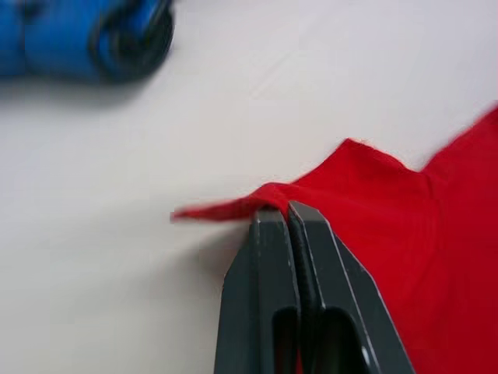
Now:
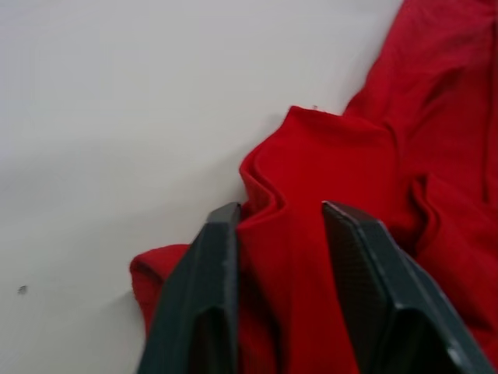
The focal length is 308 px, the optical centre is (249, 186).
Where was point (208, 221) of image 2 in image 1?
on the gripper
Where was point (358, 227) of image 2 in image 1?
on the gripper
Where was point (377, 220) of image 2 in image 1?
on the gripper
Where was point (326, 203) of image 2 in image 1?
on the gripper
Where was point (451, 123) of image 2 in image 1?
out of view
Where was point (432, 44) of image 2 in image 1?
out of view
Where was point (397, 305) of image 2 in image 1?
on the gripper
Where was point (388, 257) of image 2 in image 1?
on the gripper
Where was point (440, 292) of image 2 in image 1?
on the gripper
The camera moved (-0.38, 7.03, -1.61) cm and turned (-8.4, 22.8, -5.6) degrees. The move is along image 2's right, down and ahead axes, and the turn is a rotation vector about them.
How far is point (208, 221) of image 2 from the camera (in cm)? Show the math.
Same point in image 1: it moves with the camera, so can't triangulate
Depth: about 7.7 cm
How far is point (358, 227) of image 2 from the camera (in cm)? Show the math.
Same point in image 1: it moves with the camera, so can't triangulate
Depth: about 7.2 cm
